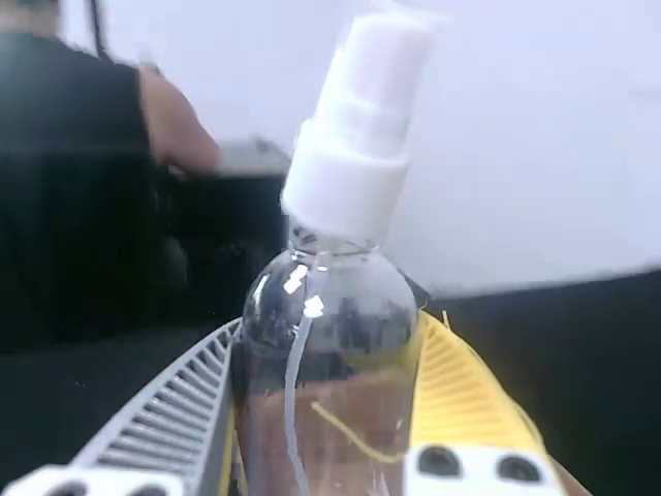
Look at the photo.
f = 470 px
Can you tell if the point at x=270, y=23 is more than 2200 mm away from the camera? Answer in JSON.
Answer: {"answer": false}
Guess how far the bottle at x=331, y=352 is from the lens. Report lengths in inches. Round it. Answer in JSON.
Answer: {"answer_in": 4}
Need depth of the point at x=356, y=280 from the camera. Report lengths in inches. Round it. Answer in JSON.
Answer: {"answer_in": 4}
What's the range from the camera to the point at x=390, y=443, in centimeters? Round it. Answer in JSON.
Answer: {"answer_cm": 11}
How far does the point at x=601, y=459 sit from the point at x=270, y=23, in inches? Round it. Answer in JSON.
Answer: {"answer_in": 66}
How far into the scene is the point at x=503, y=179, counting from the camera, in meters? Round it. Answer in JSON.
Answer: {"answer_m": 1.04}
